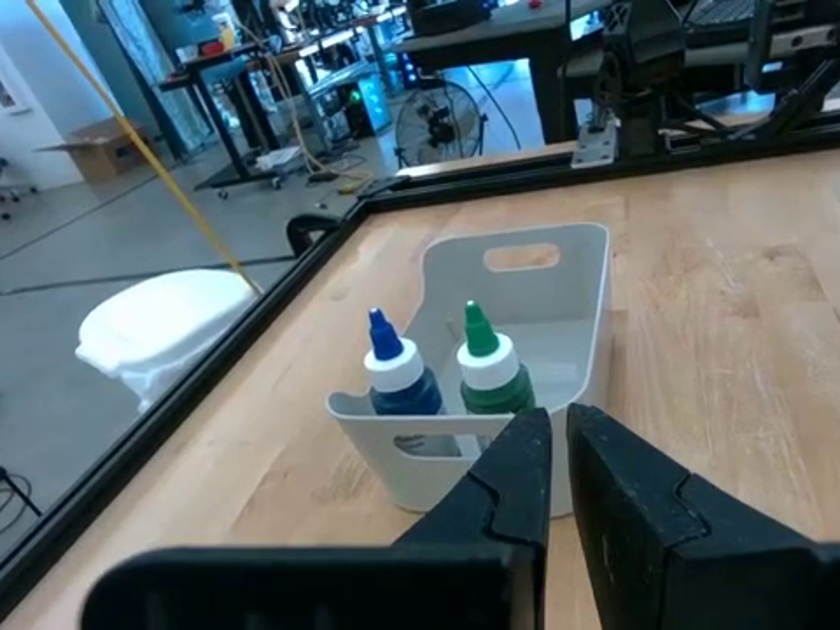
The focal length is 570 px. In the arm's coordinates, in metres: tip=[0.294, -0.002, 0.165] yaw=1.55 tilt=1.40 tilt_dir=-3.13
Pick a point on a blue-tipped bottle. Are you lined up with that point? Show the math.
Blue-tipped bottle: pixel (403, 382)
Spot straight below the gripper: below the image
Error right in the image ≈ -0.075 m
Error up in the image ≈ 0.140 m
Image right, in the arm's axes = (cos(yaw), sin(yaw)) = (cos(1.55), sin(1.55)) = (0.021, 1.000)
Image up, in the arm's axes = (-sin(yaw), cos(yaw)) = (-1.000, 0.021)
Move = error right * image right + error up * image up = -0.075 * (0.021, 1.000) + 0.140 * (-1.000, 0.021) = (-0.142, -0.072) m
Target = tip + move = (0.294, -0.002) + (-0.142, -0.072) = (0.152, -0.074) m
Length of the move = sqrt((-0.142)^2 + (-0.072)^2) = 0.159 m
Lined up (within 0.02 m)? 0.159 >= 0.02, so no
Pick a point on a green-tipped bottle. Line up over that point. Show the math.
Green-tipped bottle: pixel (497, 391)
Spot straight below the gripper: below the image
Error right in the image ≈ -0.029 m
Error up in the image ≈ 0.127 m
Image right, in the arm's axes = (cos(yaw), sin(yaw)) = (cos(1.55), sin(1.55)) = (0.021, 1.000)
Image up, in the arm's axes = (-sin(yaw), cos(yaw)) = (-1.000, 0.021)
Move = error right * image right + error up * image up = -0.029 * (0.021, 1.000) + 0.127 * (-1.000, 0.021) = (-0.128, -0.026) m
Target = tip + move = (0.294, -0.002) + (-0.128, -0.026) = (0.166, -0.028) m
Length of the move = sqrt((-0.128)^2 + (-0.026)^2) = 0.131 m
Already lined up (within 0.02 m)? 0.131 >= 0.02, so no
